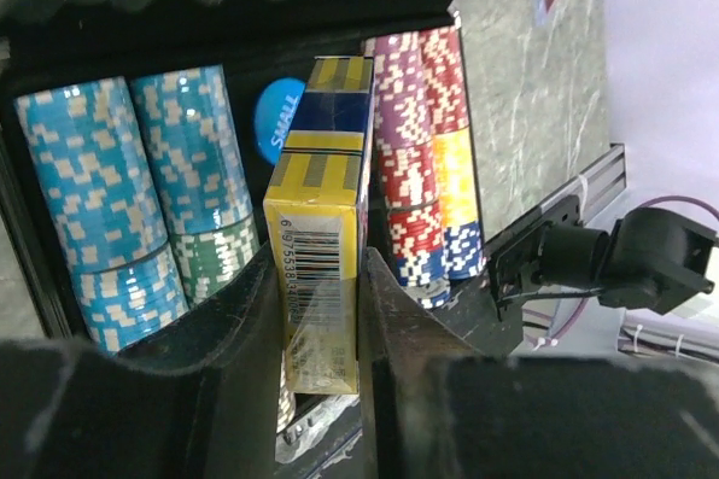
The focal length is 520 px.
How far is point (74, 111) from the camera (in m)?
0.18
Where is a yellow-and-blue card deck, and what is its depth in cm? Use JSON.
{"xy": [326, 250], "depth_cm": 11.6}
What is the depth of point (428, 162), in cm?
32.9
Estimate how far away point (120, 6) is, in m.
0.19
